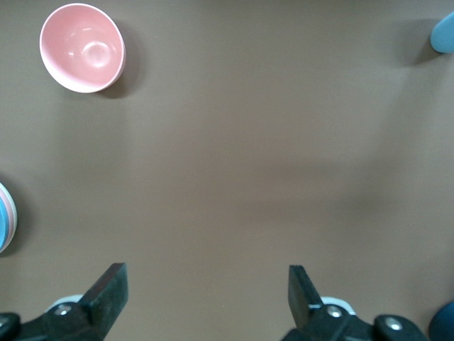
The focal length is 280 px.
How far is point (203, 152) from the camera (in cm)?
53.0
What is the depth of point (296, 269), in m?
0.144
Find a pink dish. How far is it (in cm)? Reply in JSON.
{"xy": [82, 51], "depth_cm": 48.4}
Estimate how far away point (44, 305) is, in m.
0.601
